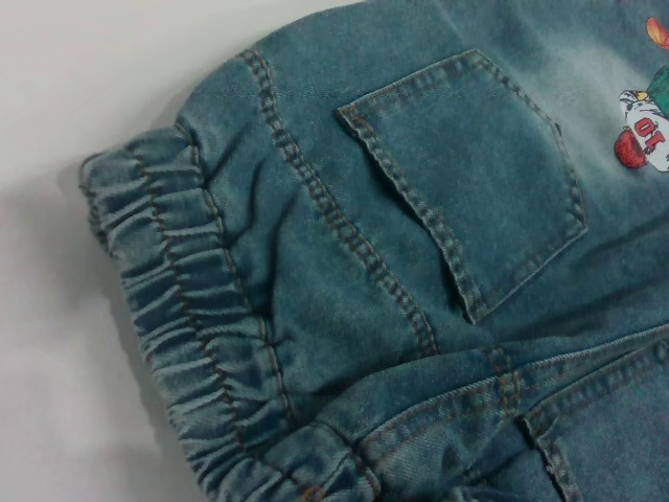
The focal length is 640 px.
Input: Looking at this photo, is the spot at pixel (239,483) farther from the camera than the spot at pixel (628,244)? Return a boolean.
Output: False
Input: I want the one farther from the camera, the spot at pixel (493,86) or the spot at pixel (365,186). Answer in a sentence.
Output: Comparing the spot at pixel (493,86) with the spot at pixel (365,186), the object at greater depth is the spot at pixel (493,86).
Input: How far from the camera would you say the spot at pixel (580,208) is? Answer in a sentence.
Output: Along the camera's viewing axis, the spot at pixel (580,208) is 0.354 meters out.
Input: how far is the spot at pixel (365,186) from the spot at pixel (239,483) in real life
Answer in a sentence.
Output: The segment joining the spot at pixel (239,483) and the spot at pixel (365,186) has a length of 0.137 meters.
